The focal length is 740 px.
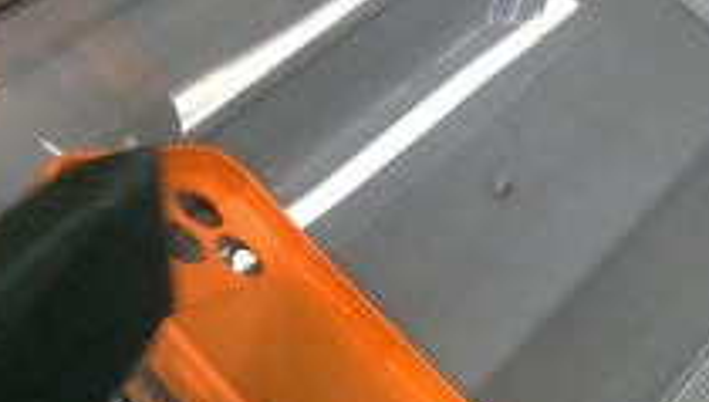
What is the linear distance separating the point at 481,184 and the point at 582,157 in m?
0.039

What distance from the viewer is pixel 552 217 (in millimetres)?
244

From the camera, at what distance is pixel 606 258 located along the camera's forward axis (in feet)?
0.786

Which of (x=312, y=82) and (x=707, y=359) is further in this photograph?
(x=312, y=82)

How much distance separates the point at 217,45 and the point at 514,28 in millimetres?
109

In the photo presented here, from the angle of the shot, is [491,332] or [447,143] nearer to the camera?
[491,332]

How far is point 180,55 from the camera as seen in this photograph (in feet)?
0.867

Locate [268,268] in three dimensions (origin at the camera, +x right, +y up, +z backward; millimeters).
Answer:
(-25, -20, -234)

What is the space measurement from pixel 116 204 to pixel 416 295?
16.7 centimetres

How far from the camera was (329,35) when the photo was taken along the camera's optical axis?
268 millimetres

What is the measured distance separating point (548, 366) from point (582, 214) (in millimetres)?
52

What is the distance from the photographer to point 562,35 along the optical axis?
0.268m

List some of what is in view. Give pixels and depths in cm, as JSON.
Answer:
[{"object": "orange phone case", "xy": [329, 383], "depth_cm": 22.3}]

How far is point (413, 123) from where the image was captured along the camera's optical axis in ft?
0.840

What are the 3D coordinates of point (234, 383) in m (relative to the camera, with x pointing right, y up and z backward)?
(-0.033, -0.052, -0.223)

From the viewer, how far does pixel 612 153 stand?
0.828 ft

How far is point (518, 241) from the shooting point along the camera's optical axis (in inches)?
9.52
